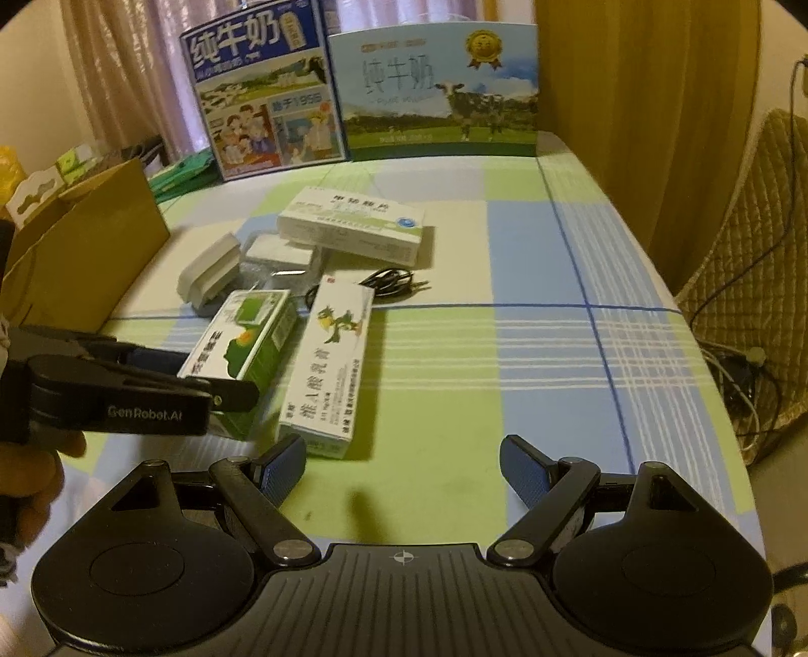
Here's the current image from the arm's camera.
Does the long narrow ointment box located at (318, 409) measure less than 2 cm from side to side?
no
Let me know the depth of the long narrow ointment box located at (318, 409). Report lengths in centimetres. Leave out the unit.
19.6
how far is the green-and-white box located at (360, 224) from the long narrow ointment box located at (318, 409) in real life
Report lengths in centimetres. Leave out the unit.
17.2
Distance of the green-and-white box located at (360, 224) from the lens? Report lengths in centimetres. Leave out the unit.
30.2
